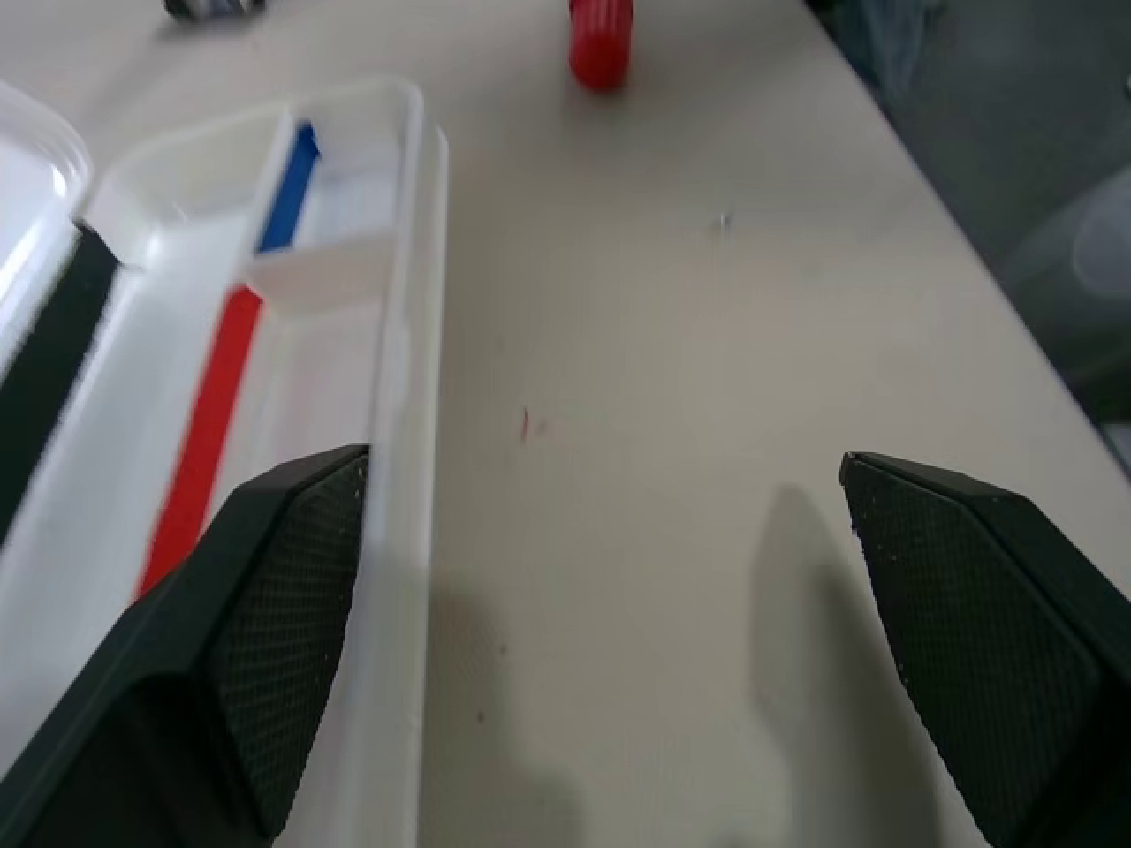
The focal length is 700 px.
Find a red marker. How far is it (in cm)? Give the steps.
Position in the image: (594, 62)
Edge pixels: (571, 44), (630, 46)
Span in the image = √((630 − 571)² + (46 − 44)²) = 59 px
Actual span ≈ 1.5 cm
Depth = focal length × actual span ÷ span in the image = 700 × 1.5 ÷ 59 = 17.8 cm
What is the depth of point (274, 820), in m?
0.068
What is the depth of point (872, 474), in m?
0.099
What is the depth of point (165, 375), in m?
0.146
